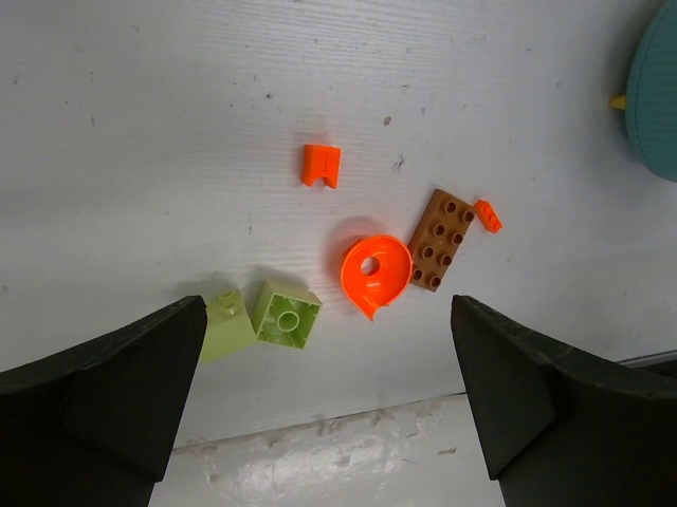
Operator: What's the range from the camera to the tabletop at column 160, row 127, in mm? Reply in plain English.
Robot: The tabletop at column 160, row 127 lies at roughly 204 mm from the camera.
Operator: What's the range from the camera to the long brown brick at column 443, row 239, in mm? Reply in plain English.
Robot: The long brown brick at column 443, row 239 lies at roughly 272 mm from the camera.
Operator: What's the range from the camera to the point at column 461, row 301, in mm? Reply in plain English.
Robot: The point at column 461, row 301 lies at roughly 138 mm from the camera.
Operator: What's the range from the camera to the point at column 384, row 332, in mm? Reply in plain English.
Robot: The point at column 384, row 332 lies at roughly 291 mm from the camera.
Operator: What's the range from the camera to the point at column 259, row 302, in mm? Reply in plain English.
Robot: The point at column 259, row 302 lies at roughly 243 mm from the camera.
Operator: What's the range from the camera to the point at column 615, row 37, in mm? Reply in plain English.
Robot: The point at column 615, row 37 lies at roughly 281 mm from the camera.
